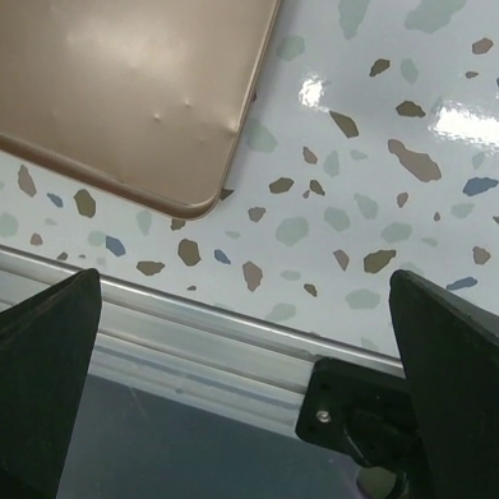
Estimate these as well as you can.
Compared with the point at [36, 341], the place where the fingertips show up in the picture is higher.
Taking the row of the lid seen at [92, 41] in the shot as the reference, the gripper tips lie below it.
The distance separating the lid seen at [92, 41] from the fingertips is 17.5 cm.
